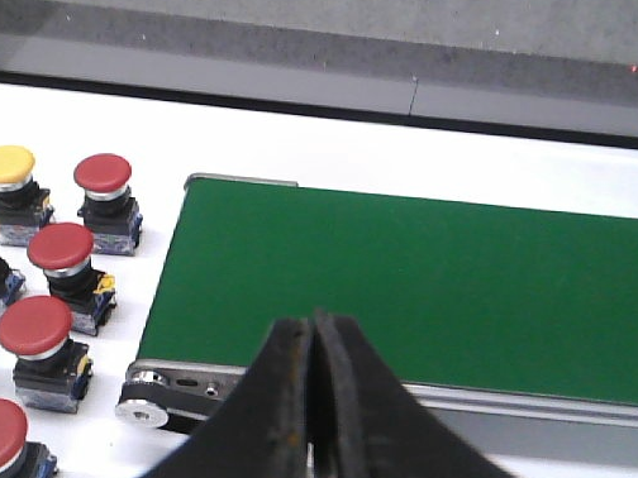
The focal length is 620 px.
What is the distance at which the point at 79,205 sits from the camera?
0.500 m

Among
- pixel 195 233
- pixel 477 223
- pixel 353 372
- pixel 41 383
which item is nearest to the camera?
pixel 353 372

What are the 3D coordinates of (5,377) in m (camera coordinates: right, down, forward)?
(-0.197, 0.087, 0.394)

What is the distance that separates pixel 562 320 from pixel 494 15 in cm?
33.9

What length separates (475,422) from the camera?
40.5 centimetres

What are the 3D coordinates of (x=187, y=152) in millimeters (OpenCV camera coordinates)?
(-118, -78, 557)

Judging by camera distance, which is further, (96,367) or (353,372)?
(96,367)

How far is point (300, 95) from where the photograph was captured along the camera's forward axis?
60.1 cm

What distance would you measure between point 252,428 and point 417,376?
0.278 meters

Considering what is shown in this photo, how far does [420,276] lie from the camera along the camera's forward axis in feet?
1.283

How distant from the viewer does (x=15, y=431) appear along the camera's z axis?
0.986 feet

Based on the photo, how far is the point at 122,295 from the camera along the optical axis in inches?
17.46

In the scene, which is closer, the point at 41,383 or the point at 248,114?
the point at 41,383

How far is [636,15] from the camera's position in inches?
23.59

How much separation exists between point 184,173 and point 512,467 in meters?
0.340

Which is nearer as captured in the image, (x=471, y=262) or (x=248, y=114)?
(x=471, y=262)

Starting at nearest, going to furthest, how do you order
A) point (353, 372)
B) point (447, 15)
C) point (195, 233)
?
point (353, 372), point (195, 233), point (447, 15)

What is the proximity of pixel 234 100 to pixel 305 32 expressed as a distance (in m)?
0.109

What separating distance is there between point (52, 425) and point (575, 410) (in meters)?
0.302

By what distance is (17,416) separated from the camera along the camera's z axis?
0.305m

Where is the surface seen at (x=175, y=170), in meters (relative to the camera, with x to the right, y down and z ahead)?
(-0.125, -0.060, 0.539)

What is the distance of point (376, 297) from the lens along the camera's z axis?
0.377 metres

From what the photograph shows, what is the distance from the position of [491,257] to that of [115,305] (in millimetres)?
259
